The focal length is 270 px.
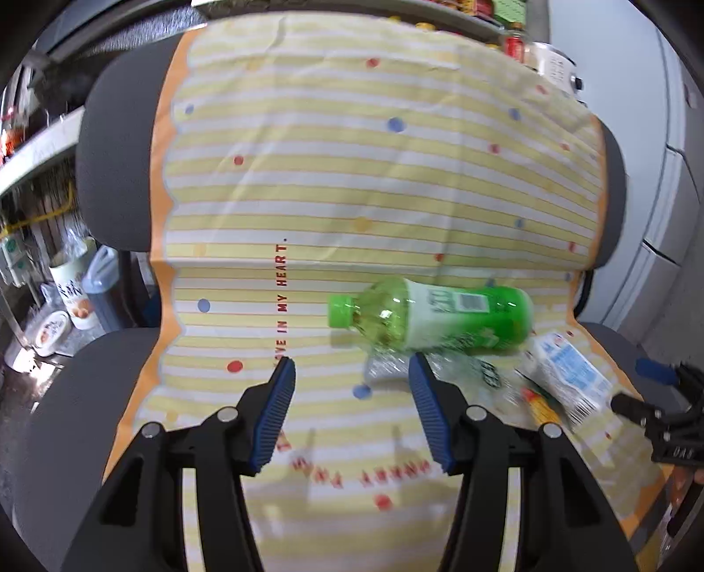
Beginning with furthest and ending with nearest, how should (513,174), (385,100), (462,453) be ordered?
(513,174), (385,100), (462,453)

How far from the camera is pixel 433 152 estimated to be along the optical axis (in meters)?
0.206

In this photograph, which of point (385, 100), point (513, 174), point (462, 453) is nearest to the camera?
point (462, 453)

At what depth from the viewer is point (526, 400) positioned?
188 millimetres

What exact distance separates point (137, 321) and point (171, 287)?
106 mm

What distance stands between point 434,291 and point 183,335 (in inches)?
10.15

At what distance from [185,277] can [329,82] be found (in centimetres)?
23.4

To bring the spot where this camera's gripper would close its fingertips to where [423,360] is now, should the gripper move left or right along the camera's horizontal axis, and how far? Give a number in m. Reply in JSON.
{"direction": "right", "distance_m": 0.030}

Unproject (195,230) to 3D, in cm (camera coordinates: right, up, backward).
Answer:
(-14.9, 6.4, -22.3)

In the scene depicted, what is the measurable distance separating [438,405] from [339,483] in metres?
0.113

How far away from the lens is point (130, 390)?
17.5 centimetres

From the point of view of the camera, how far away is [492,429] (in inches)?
2.58

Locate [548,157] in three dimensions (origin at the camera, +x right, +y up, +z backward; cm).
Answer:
(22.6, 16.0, -21.8)

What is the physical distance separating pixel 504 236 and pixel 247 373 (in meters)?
0.289

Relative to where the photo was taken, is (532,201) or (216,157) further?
(532,201)

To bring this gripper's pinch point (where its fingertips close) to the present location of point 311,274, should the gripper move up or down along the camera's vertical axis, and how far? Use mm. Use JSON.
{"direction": "up", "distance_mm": 56}

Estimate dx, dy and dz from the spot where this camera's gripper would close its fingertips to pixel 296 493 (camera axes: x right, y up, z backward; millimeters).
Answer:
(-34, -91, -6)

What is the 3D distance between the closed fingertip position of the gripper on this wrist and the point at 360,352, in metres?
0.122

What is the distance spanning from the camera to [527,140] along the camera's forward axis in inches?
8.17

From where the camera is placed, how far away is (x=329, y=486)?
5.63 inches

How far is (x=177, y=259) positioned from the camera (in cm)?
22.8

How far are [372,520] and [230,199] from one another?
0.891 feet

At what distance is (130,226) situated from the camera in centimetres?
20.9

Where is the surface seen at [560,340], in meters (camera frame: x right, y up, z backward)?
(0.228, -0.047, -0.228)

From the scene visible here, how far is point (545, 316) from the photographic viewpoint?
0.332m

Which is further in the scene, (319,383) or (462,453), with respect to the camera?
(319,383)

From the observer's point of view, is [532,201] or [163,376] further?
[532,201]
